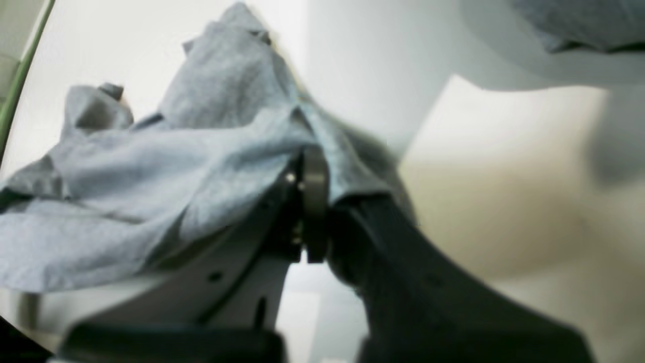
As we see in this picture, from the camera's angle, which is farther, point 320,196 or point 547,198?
point 547,198

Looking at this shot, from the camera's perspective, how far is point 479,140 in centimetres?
20.5

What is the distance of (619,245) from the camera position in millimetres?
165

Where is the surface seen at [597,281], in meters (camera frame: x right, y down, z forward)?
(0.167, 0.061, 0.166)

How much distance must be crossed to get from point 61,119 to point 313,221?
0.540 meters

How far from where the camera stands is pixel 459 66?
0.219 meters

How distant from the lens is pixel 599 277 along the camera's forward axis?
0.544ft

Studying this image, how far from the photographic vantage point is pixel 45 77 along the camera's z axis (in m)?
0.476

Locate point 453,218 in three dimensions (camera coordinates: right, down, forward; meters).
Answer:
(0.096, 0.026, 0.202)

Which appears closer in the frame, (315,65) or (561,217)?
(561,217)

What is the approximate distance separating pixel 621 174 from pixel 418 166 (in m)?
0.122

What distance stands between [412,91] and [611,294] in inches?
7.32

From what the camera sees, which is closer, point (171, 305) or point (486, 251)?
point (171, 305)

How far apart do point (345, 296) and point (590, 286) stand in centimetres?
15.7

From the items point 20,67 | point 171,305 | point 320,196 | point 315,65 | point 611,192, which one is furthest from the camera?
point 20,67

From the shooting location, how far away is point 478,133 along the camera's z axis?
206 millimetres

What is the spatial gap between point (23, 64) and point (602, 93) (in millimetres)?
854

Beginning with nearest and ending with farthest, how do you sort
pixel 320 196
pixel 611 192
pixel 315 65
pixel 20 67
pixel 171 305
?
pixel 171 305, pixel 320 196, pixel 611 192, pixel 315 65, pixel 20 67

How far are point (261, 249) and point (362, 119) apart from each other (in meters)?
0.192

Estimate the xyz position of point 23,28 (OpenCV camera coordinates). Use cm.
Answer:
(-60.4, -30.9, 54.1)

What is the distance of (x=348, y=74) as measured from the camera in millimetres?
254

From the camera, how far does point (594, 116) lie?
182mm

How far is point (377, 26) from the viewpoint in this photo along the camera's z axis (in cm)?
25.2
